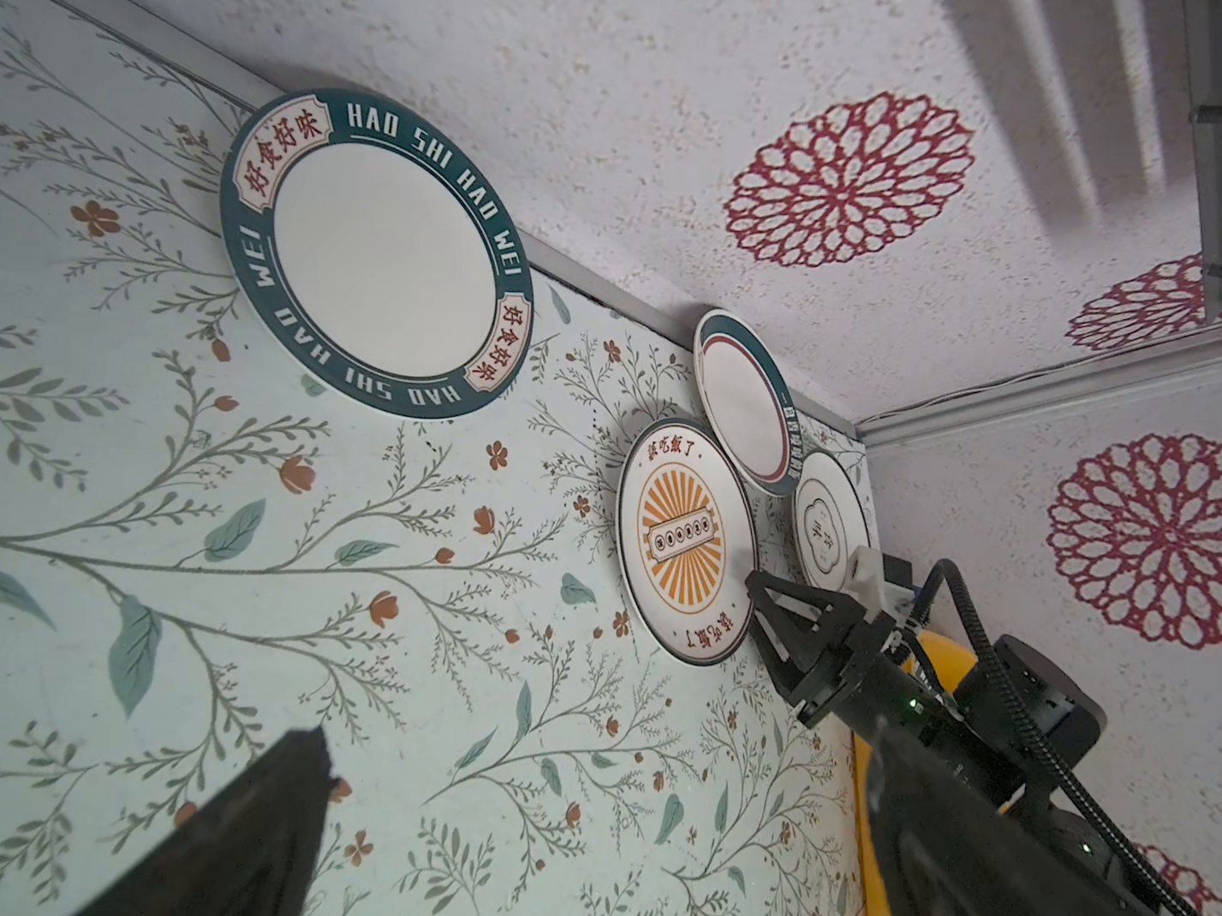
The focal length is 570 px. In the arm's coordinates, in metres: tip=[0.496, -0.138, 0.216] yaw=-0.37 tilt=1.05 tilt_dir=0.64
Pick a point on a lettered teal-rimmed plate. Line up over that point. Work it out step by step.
Lettered teal-rimmed plate: pixel (366, 226)
Going straight down, the gripper lands at: (242, 707)
Error right in the picture: about 0.016 m
Error up in the picture: about 0.233 m
Picture right, in the arm's axes = (cos(yaw), sin(yaw)) = (cos(-0.37), sin(-0.37)) = (0.932, -0.362)
Picture up, in the arm's axes = (-sin(yaw), cos(yaw)) = (0.362, 0.932)
Move = error right * picture right + error up * picture up = 0.016 * (0.932, -0.362) + 0.233 * (0.362, 0.932) = (0.099, 0.211) m
Target = tip + move = (0.496, -0.138) + (0.099, 0.211) = (0.595, 0.073) m
Length of the move = sqrt(0.099^2 + 0.211^2) = 0.233 m
Lined up before the move (within 0.02 m)? 0.233 >= 0.02, so no
